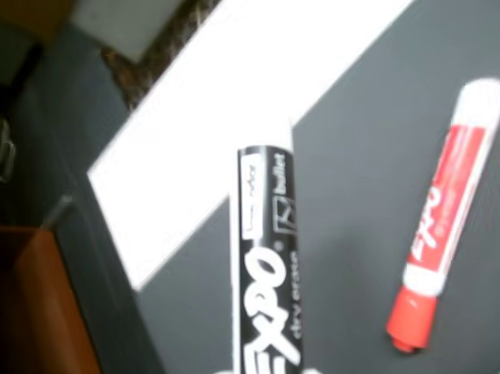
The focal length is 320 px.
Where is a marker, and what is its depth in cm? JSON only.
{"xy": [483, 98], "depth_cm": 12.7}
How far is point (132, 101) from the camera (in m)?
0.29
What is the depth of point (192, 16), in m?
0.26
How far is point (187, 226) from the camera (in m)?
0.24
